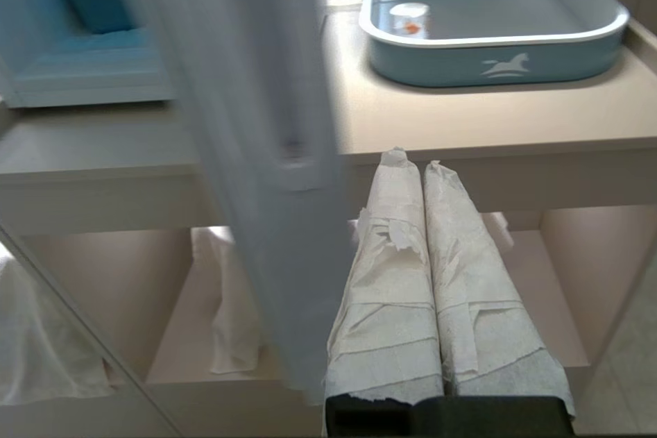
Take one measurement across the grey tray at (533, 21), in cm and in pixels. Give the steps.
Physical span ≈ 33.5 cm
Endpoints: (362, 30), (630, 17)
Span in pixels = √((630 - 362)² + (30 - 17)²) = 268 px
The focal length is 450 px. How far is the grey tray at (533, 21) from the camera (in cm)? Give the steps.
Depth = focal length × physical span / span in pixels = 450 × 33.5 / 268 = 56.2 cm
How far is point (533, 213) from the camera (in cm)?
102.7
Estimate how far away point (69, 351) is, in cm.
81.5
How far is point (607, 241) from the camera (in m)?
0.71
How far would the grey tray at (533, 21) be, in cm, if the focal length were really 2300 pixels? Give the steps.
Depth = focal length × physical span / span in pixels = 2300 × 33.5 / 268 = 287.5 cm
